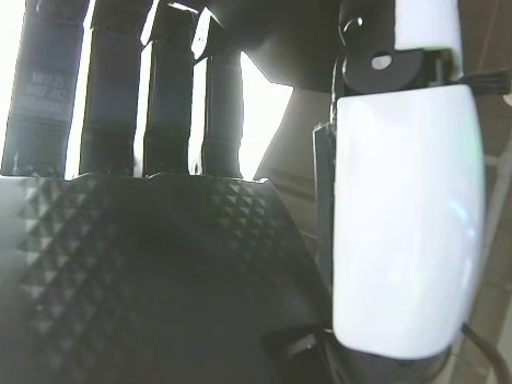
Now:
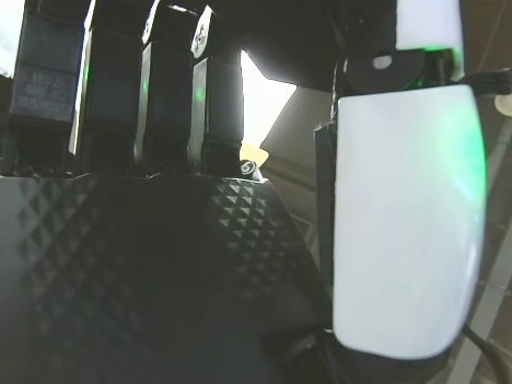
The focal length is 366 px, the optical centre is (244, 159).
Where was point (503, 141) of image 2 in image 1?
out of view
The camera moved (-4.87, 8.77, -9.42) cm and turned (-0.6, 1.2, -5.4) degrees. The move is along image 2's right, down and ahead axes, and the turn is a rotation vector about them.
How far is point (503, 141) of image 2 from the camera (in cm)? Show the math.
Same point in image 1: out of view, so can't triangulate
Depth by eye ~ 201.7 cm
